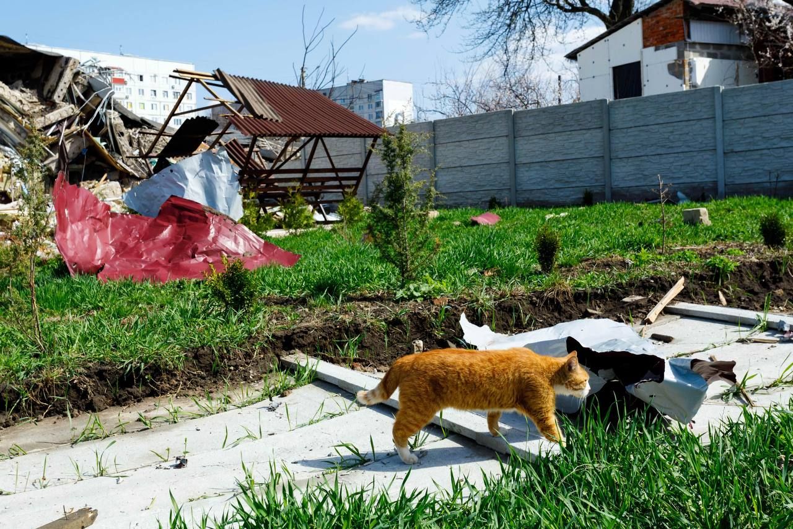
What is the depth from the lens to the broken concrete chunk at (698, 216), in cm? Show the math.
Opposite edges: (682, 216), (709, 216)
Physical size across the view ≈ 33.2 cm
Apparent size = 709 - 682 = 27 px
Focal length ≈ 700 px
Depth = focal length · physical size / apparent size = 700 · 33.2 / 27 = 860.7 cm
